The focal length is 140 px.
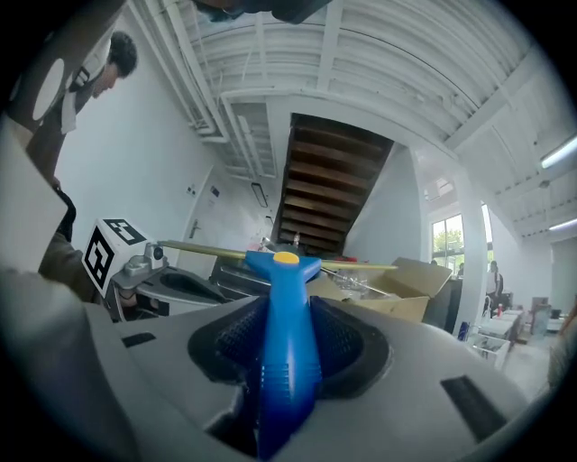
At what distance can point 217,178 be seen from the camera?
2345mm

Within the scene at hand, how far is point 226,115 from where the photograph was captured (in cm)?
146.6

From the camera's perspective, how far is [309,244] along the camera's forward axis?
277.6 cm

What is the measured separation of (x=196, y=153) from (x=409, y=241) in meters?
2.879

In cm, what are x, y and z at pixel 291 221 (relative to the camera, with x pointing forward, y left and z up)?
(260.7, -5.7, 16.7)

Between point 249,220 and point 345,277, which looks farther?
point 249,220

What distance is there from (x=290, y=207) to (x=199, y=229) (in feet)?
5.540

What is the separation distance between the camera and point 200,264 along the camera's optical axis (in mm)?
2341

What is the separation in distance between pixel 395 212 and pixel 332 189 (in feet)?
3.172

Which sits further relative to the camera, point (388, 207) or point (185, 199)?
point (185, 199)

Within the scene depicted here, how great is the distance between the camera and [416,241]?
94.9 centimetres

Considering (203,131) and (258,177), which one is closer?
(203,131)

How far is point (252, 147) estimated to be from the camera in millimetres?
1808

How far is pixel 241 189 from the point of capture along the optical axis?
3.343 metres

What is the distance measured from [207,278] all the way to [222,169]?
7.545 feet

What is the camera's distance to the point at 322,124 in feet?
4.662

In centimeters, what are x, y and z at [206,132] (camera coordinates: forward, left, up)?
(146.8, 112.2, 134.7)
